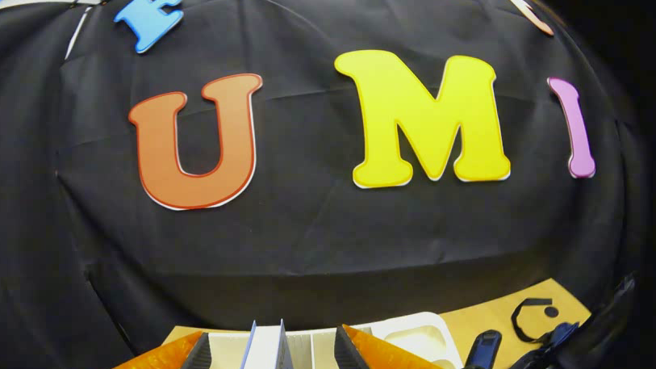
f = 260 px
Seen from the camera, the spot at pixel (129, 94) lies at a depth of 41 centimetres.
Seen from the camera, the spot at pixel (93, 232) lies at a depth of 41 centimetres.
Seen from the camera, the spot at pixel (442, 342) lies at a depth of 25 centimetres.
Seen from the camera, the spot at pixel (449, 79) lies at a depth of 43 centimetres.
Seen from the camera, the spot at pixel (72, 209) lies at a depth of 38 centimetres.
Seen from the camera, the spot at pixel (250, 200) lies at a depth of 45 centimetres.
